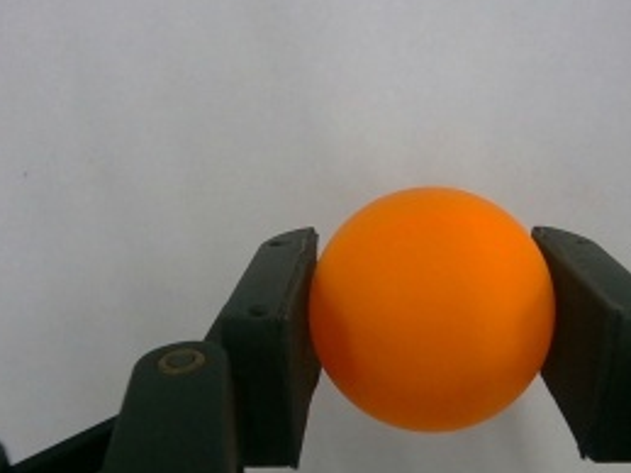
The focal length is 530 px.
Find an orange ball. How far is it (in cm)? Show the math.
Position in the image: (432, 305)
Edge pixels: (432, 188), (432, 430)
Size in the image = 430 − 188 = 242 px
Physical size ≈ 4.3 cm
Distance = focal length × physical size ÷ size in the image = 530 × 4.3 ÷ 242 = 9.4 cm
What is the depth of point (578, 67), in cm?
14.6
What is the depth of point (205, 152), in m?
0.150
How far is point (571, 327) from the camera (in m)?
0.089
